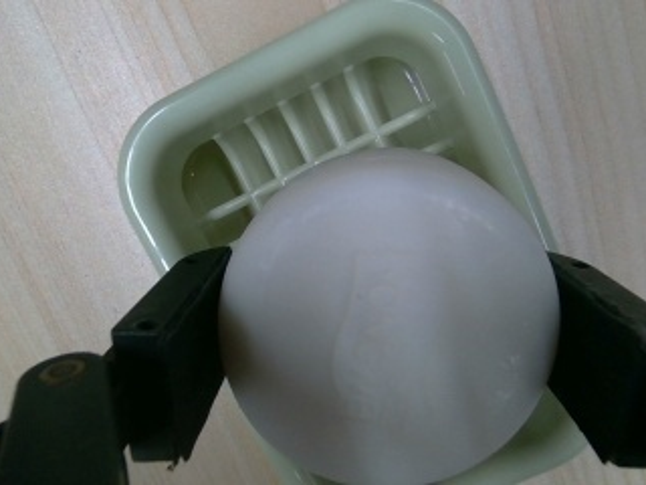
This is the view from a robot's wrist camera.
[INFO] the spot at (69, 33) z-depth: 12.0cm
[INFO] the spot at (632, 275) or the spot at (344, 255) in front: the spot at (344, 255)
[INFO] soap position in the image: (390, 324)
